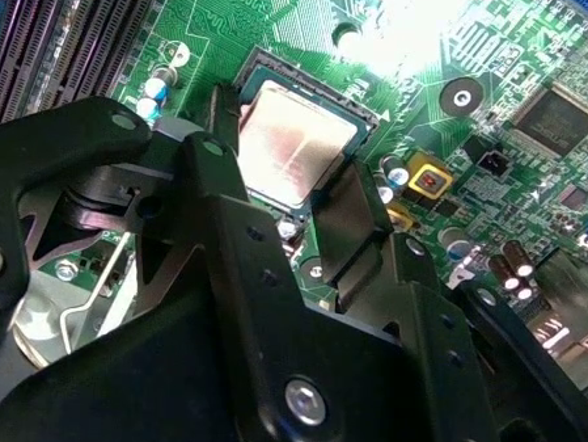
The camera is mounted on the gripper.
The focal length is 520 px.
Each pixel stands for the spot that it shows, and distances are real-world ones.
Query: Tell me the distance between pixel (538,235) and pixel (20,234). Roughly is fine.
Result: 0.17 metres
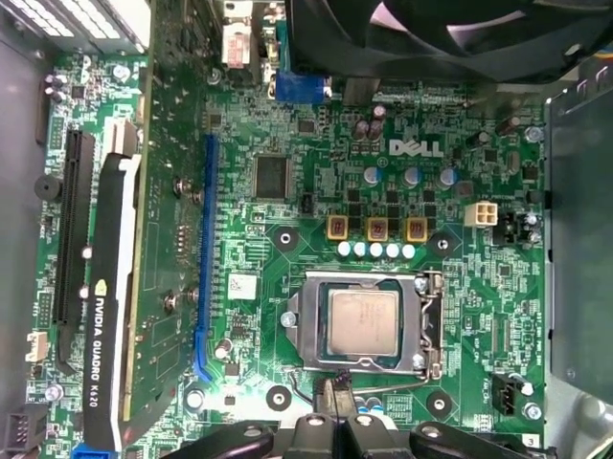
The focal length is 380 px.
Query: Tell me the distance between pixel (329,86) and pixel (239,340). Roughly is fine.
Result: 0.13 metres
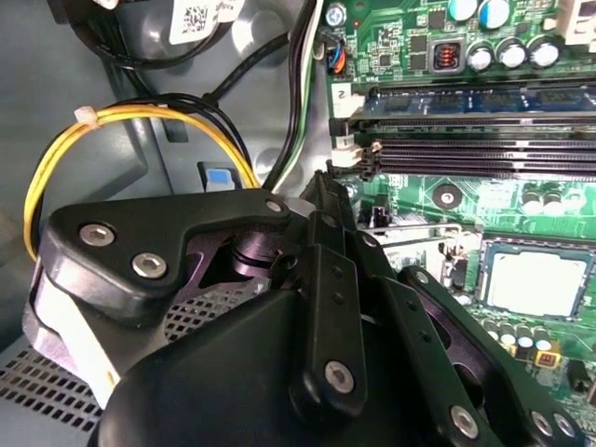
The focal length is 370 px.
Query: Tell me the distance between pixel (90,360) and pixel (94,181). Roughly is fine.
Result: 0.13 metres
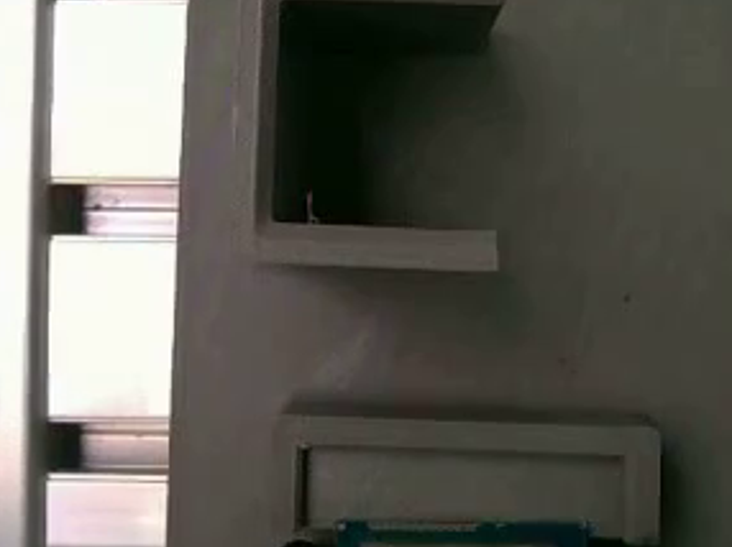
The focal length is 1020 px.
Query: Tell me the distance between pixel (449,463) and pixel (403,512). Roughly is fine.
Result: 0.01 metres
